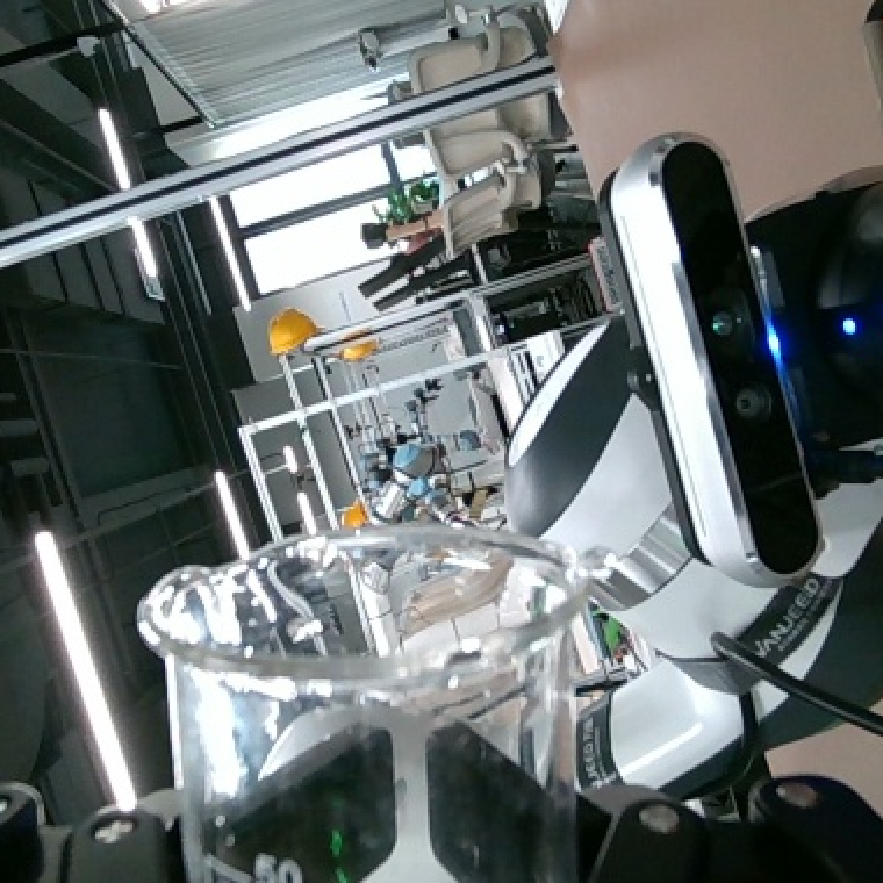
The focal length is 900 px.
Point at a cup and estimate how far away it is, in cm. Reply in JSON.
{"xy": [370, 695], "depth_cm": 9.2}
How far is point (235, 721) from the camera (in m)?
0.094
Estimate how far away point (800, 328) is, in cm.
23.1
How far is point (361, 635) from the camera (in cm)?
13.1
